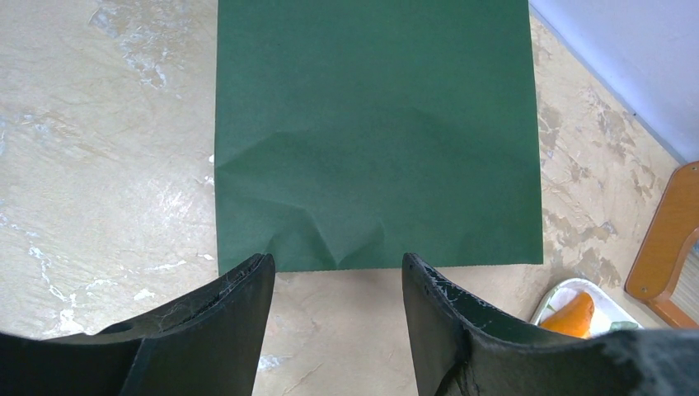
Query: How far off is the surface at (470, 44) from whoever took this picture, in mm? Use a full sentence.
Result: Relative to the camera, the surface at (470, 44) sits at a depth of 267 mm.
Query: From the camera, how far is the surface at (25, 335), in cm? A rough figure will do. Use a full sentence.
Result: The estimated depth of the surface at (25, 335) from the camera is 24 cm.
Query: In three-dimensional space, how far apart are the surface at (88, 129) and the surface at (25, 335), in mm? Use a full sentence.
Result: The surface at (88, 129) and the surface at (25, 335) are 149 mm apart.
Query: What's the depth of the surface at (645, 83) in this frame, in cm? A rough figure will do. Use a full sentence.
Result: In this image, the depth of the surface at (645, 83) is roughly 41 cm.
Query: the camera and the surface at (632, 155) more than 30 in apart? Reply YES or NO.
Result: NO
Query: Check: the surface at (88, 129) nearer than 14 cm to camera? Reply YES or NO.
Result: NO
